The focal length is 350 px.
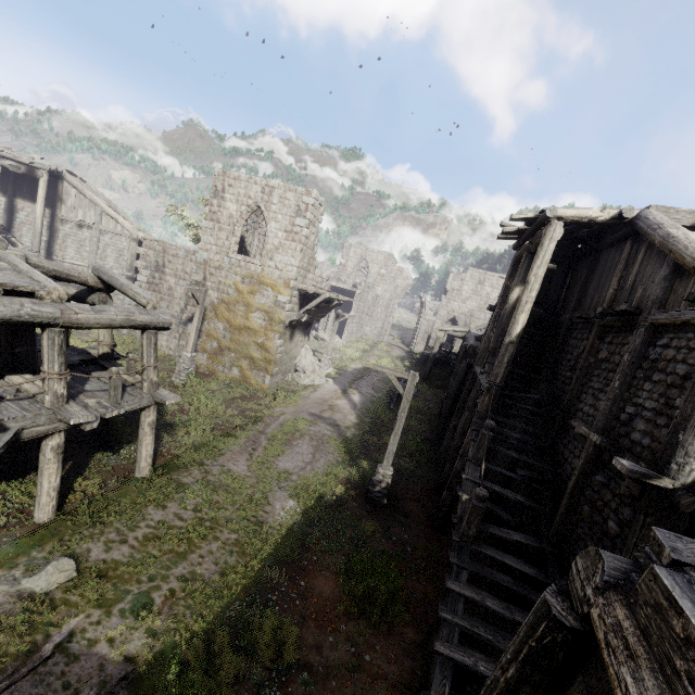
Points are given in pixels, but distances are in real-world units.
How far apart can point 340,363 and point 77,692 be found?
2526cm

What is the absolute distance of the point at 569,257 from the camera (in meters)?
13.9

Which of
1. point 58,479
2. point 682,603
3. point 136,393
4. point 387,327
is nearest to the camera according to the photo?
point 682,603

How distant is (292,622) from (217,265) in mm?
17459

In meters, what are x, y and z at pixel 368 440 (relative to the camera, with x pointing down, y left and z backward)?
(4.50, -1.03, -16.84)

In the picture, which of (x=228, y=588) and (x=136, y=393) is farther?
(x=136, y=393)

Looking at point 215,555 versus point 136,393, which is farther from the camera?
point 136,393

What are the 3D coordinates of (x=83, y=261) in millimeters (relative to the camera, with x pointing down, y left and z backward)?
(-6304, 19309, -25375)

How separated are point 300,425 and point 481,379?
27.2 ft

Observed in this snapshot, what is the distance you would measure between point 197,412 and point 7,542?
323 inches

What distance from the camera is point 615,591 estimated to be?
2.72m

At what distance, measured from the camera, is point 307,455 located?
1395 centimetres

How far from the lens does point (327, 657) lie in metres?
6.77

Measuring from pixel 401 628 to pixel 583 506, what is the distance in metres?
4.78

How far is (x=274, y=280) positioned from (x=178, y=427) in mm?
9094

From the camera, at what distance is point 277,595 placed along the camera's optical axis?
7781mm

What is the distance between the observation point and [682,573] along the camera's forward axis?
244 cm

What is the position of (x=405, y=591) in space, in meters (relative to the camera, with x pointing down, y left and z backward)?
(6.18, -1.47, -8.80)

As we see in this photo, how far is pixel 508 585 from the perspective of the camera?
745cm

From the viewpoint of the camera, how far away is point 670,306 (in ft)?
23.2

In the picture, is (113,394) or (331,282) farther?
(331,282)

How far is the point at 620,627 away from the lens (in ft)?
8.09

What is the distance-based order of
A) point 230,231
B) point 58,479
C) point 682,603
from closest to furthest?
point 682,603, point 58,479, point 230,231
